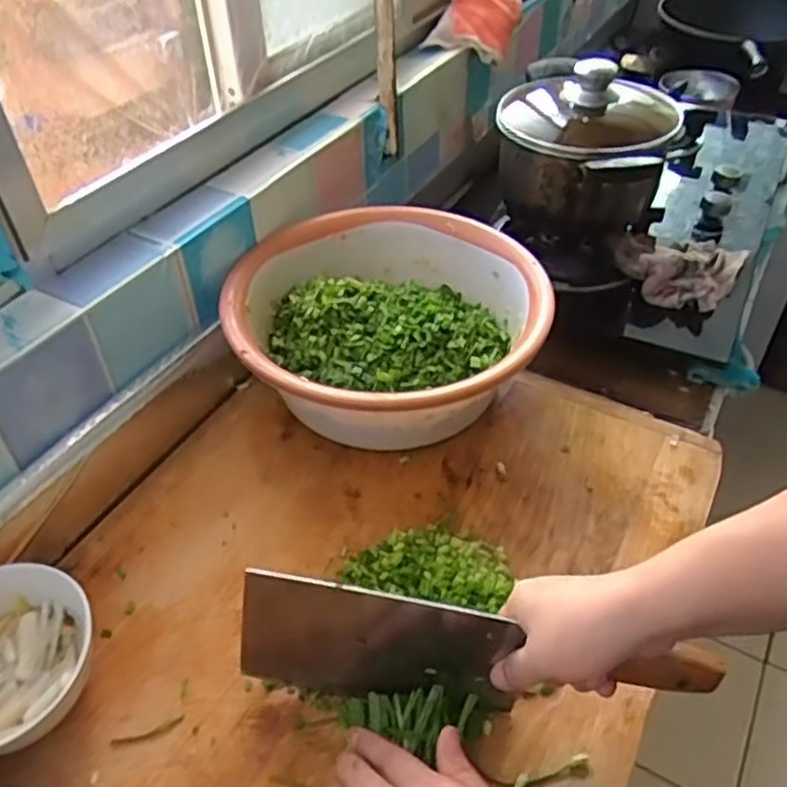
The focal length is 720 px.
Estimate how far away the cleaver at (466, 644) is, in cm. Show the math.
Opposite edges: (243, 607), (713, 692)
Real size ≈ 30.2 cm
Apparent size = √((713 − 243)² + (692 − 607)²) = 478 px
Depth = focal length × real size / apparent size = 720 × 30.2 / 478 = 45.5 cm
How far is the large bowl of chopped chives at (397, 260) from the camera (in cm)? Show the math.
Opposite edges: (219, 315), (554, 315)
Real size ≈ 31.9 cm
Apparent size = 554 − 219 = 335 px
Depth = focal length × real size / apparent size = 720 × 31.9 / 335 = 68.6 cm
